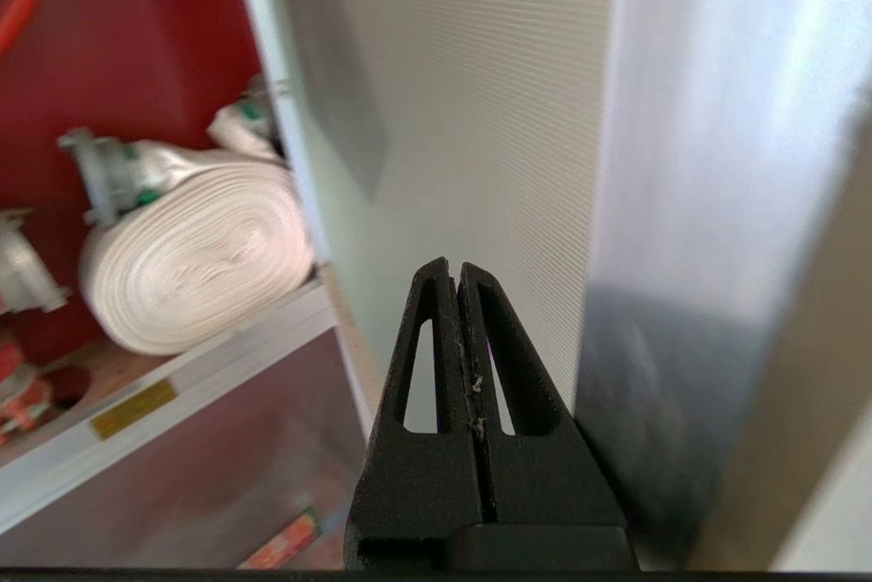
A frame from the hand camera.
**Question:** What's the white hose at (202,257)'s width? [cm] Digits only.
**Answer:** 17.8

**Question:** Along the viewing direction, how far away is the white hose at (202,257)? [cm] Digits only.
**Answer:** 63.0

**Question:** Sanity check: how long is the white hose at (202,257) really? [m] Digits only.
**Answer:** 0.261

